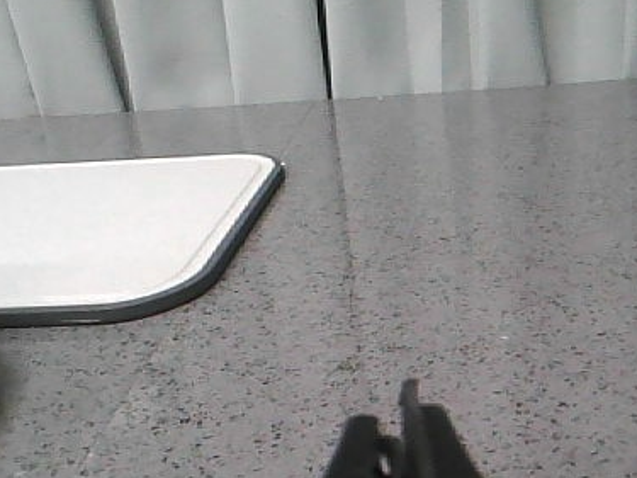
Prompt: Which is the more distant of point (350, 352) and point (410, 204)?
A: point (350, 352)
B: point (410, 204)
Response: B

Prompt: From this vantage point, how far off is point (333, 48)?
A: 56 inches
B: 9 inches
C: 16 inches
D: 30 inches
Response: D

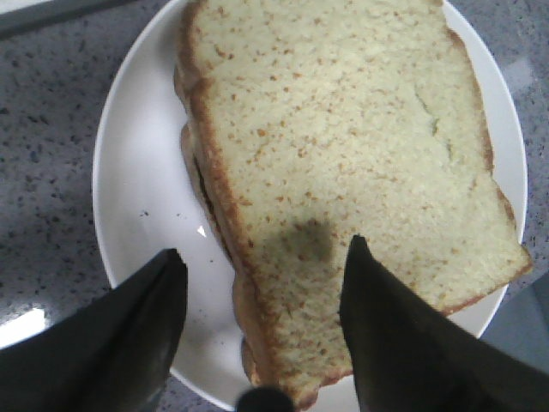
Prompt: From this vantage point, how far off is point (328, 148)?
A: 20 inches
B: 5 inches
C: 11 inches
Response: B

